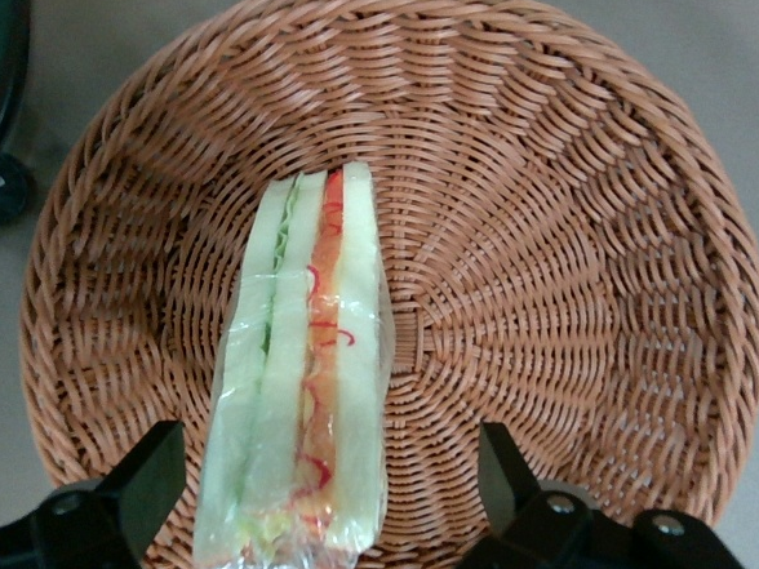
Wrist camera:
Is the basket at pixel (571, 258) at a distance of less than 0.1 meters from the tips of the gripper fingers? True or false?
false
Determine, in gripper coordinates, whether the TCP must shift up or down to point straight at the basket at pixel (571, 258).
up
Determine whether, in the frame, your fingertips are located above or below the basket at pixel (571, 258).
below
